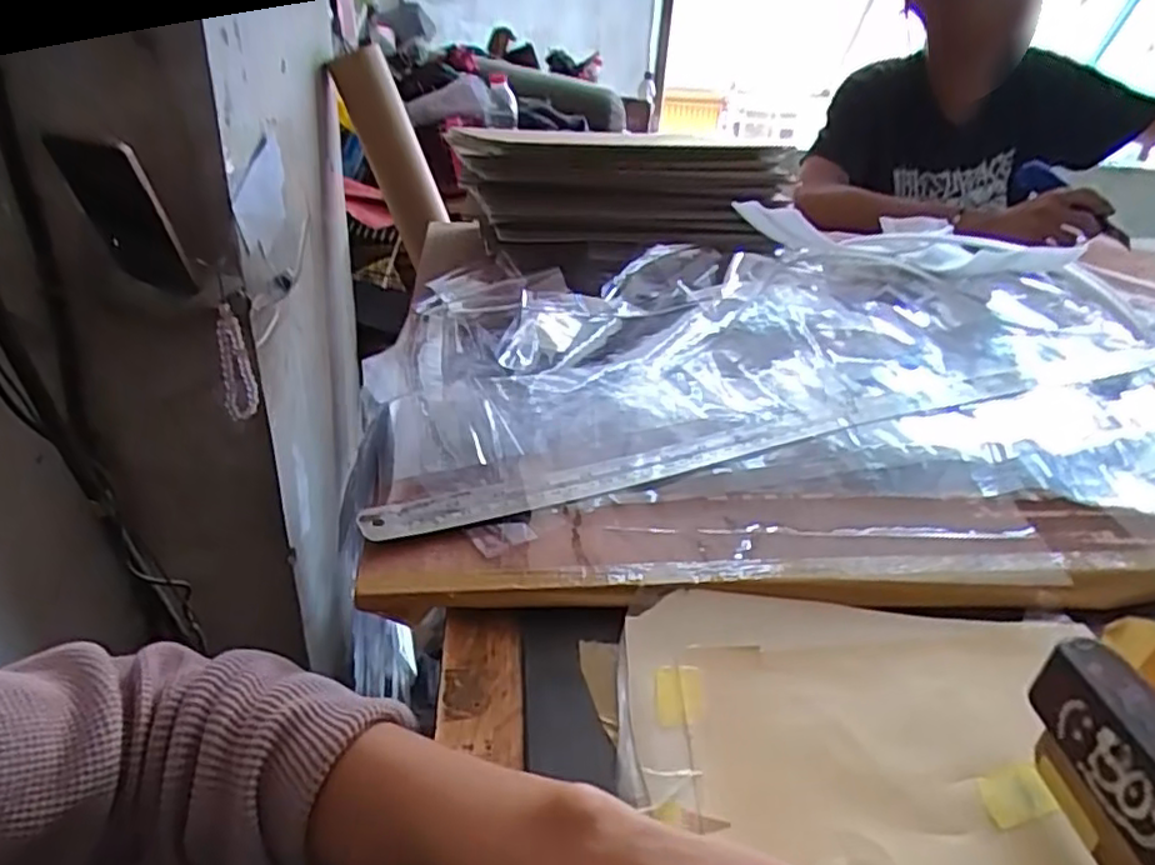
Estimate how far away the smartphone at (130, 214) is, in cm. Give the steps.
Opposite edges: (43, 133), (198, 292)
Actual size across the view: about 19.8 cm
Size in the image = sqrt((198 - 43)^2 + (292 - 133)^2) = 222 px
Focal length: about 750 px
Depth = focal length * actual size / size in the image = 750 * 19.8 / 222 = 66.9 cm
